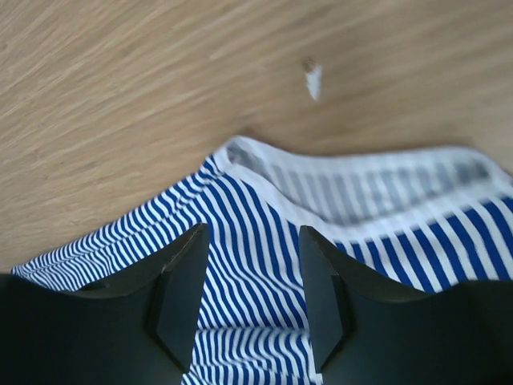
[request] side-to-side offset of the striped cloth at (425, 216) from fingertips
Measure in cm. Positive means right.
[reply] 9.8
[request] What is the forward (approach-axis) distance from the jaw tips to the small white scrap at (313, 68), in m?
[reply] 0.094
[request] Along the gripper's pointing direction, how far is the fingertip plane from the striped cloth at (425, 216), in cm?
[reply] 2.1
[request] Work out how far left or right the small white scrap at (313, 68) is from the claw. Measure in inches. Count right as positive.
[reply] 1.4
